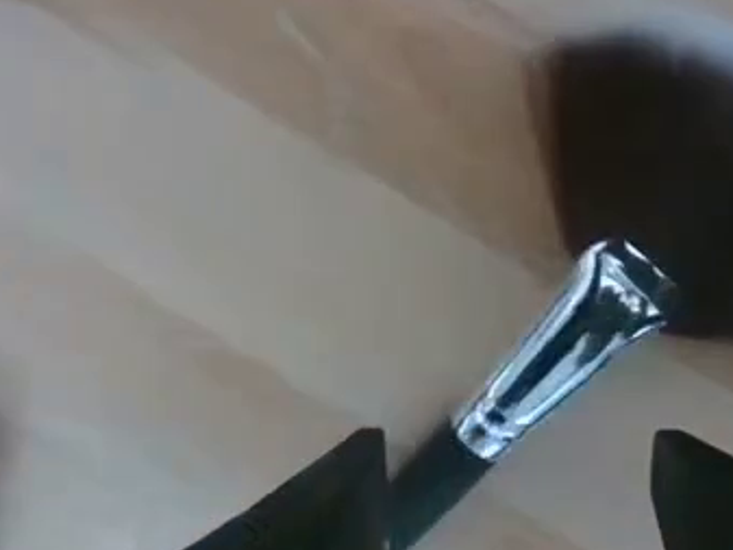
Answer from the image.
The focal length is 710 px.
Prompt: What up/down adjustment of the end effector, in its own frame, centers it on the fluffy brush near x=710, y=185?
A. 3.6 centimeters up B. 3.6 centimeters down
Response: A.

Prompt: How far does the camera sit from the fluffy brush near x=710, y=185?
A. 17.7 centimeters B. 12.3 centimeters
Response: B.

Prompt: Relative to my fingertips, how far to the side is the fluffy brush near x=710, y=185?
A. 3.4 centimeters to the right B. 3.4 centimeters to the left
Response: A.

